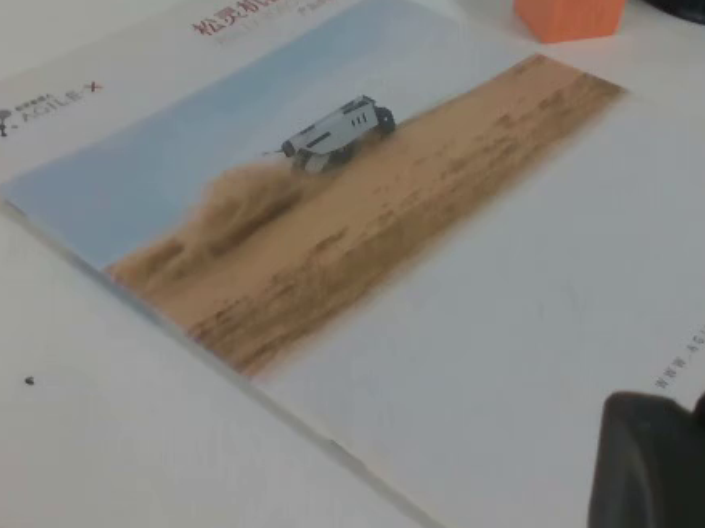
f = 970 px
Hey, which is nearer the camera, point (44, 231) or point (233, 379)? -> point (233, 379)
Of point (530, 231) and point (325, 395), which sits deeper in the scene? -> point (530, 231)
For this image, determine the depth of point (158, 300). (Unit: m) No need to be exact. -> roughly 0.32 meters
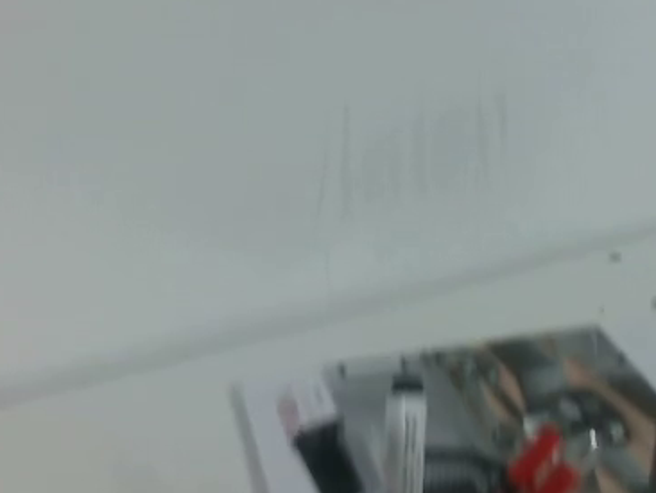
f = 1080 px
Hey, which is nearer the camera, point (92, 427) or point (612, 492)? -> point (612, 492)
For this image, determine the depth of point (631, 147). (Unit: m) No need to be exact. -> roughly 0.80 meters
